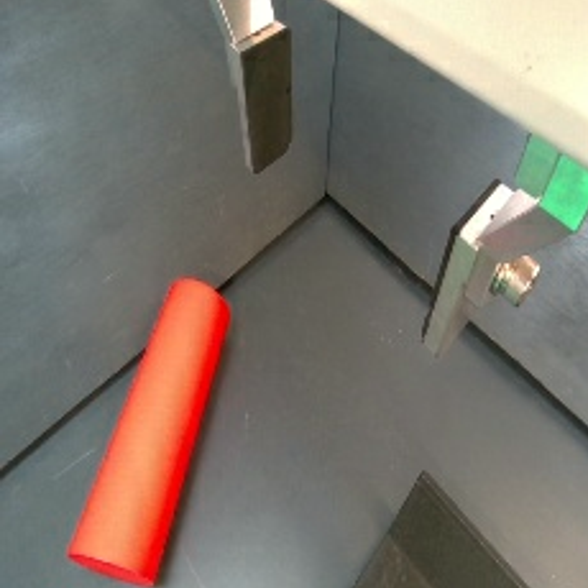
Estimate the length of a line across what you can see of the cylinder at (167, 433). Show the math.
Actual span ≈ 4.8 cm
Edge pixels: (120, 416), (194, 444)
Apparent span = sqrt((194 - 120)^2 + (444 - 416)^2) = 79 px
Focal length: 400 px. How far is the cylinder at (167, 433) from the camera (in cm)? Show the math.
Depth = focal length * actual span / apparent span = 400 * 4.8 / 79 = 24.3 cm
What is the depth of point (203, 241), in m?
0.344
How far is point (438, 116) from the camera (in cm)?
35.4
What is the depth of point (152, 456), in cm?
24.4
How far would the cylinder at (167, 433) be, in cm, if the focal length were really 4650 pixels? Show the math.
Depth = focal length * actual span / apparent span = 4650 * 4.8 / 79 = 282.5 cm
